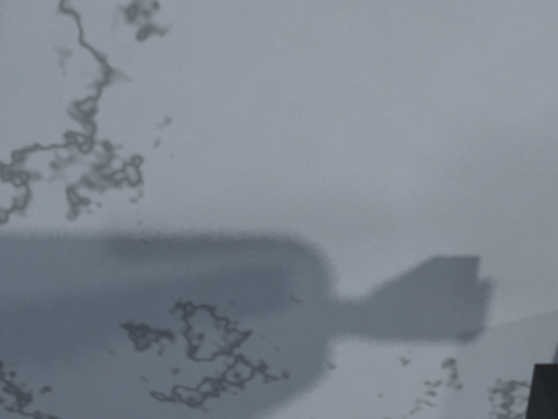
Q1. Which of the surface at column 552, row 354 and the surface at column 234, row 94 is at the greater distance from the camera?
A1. The surface at column 552, row 354.

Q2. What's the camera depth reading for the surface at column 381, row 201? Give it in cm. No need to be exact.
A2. ~14 cm.

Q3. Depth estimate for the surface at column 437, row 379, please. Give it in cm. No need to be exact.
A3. ~17 cm.

